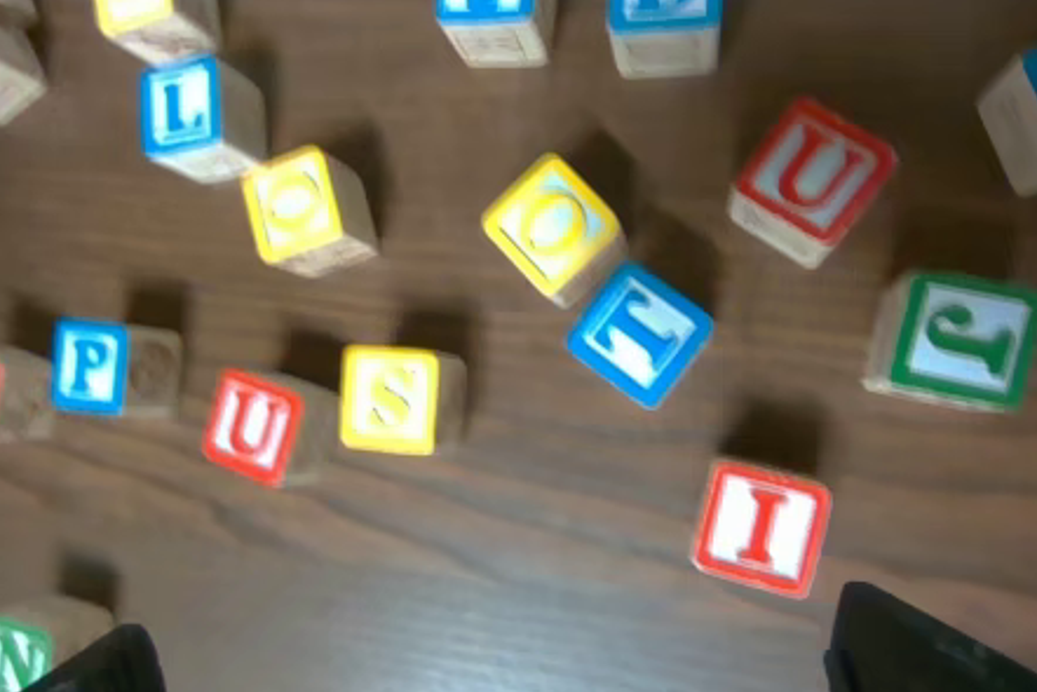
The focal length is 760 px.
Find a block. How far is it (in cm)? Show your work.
Pixel: (819, 170)
Opposite edges: (761, 148), (859, 217)
Size in pixels = sqrt((859 - 761)**2 + (217 - 148)**2) = 120 px
Real size ~ 3.1 cm
Depth = focal length * real size / size in pixels = 760 * 3.1 / 120 = 19.6 cm
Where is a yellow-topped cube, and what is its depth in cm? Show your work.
Pixel: (550, 221)
Opposite edges: (521, 269), (594, 196)
Size in pixels = sqrt((594 - 521)**2 + (269 - 196)**2) = 103 px
Real size ~ 2.9 cm
Depth = focal length * real size / size in pixels = 760 * 2.9 / 103 = 21.4 cm
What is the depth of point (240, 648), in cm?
27.7
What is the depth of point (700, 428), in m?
0.233
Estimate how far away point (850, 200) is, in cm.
19.5
